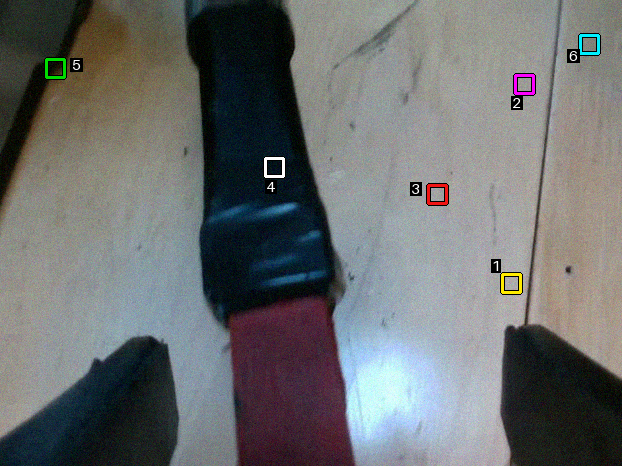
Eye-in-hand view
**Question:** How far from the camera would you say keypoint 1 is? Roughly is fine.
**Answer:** 27 centimeters

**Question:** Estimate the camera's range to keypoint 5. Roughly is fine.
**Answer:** 31 centimeters

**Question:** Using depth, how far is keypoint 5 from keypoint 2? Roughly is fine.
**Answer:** 24 centimeters

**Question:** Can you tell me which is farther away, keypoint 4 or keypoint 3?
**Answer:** keypoint 3

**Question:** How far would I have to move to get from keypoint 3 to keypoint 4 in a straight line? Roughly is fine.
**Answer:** 18 centimeters

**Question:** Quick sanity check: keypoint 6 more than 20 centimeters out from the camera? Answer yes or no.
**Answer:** yes

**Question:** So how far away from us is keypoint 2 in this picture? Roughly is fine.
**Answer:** 30 centimeters

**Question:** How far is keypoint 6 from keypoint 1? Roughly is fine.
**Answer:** 14 centimeters

